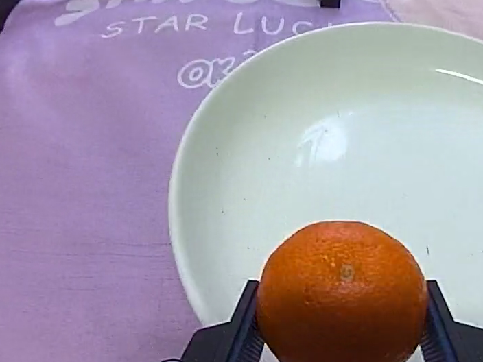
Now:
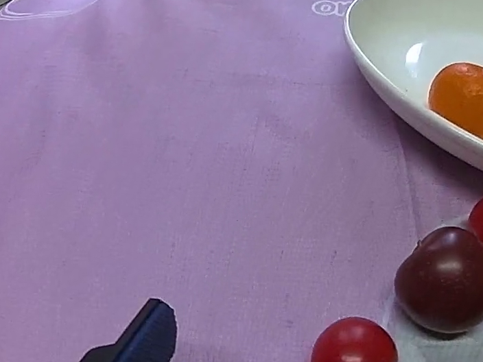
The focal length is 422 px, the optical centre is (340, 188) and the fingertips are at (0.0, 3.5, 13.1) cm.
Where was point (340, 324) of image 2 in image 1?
out of view
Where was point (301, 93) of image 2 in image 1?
[138, 265]
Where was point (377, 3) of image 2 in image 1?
[248, 80]
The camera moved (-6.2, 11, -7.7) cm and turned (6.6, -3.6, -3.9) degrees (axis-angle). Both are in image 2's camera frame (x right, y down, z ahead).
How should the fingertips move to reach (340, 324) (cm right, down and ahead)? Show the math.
Same point in image 1: out of view, so can't triangulate
Estimated depth ≈ 13.3 cm
Right of the camera = (x - centre x) · depth / focal length = (340 - 340) · 13.3 / 422 = 0.0 cm
Down from the camera = (y - centre y) · depth / focal length = (324 - 188) · 13.3 / 422 = 4.3 cm
Offset = (right, down, depth) - fingertips = (0.0, 4.3, 13.3) - (0.0, 3.5, 13.1) = (0.0, 0.8, 0.2) cm
Is that point where the fingertips would close? yes
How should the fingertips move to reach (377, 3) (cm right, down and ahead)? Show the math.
Same point in image 1: (248, 80)
Lens distortion: too large to triangulate
Estimated depth ≈ 29.6 cm
Right of the camera ≈ 2.8 cm
Down from the camera ≈ -14.0 cm
Offset = (right, down, depth) - fingertips = (2.8, -14.0, 29.6) - (0.0, 3.5, 13.1) = (2.8, -17.5, 16.5) cm
Is that point where the fingertips would close? no
